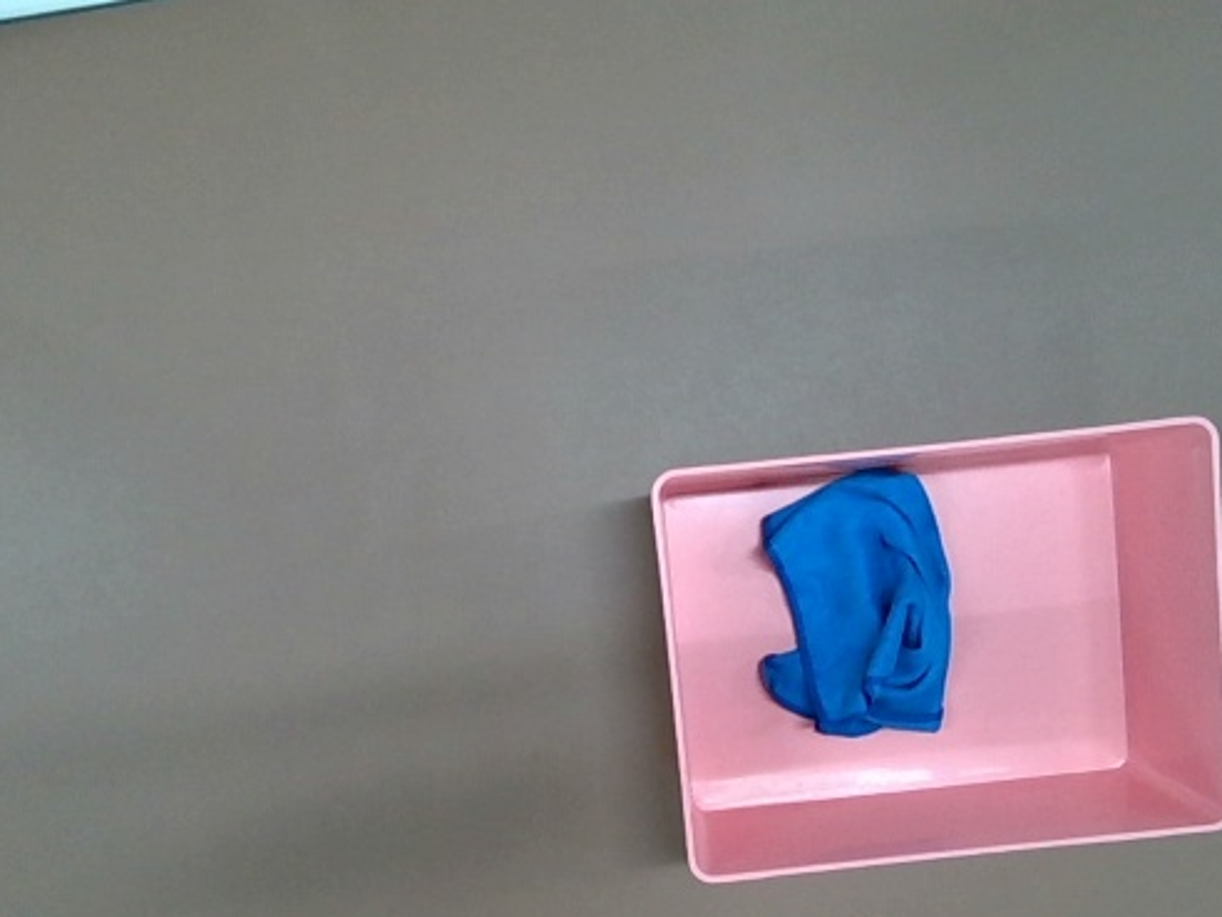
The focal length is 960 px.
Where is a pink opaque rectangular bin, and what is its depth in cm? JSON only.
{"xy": [1086, 731], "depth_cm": 65.3}
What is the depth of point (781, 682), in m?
0.636
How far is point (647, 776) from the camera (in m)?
0.659
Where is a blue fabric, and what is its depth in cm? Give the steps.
Location: (855, 550)
Endpoints: (788, 602), (947, 602)
Span in pixels = 947 - 788 = 159 px
Actual span ~ 10.0 cm
Distance from the camera = focal length * actual span / span in pixels = 960 * 10.0 / 159 = 60.4 cm
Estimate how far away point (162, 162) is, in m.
0.623
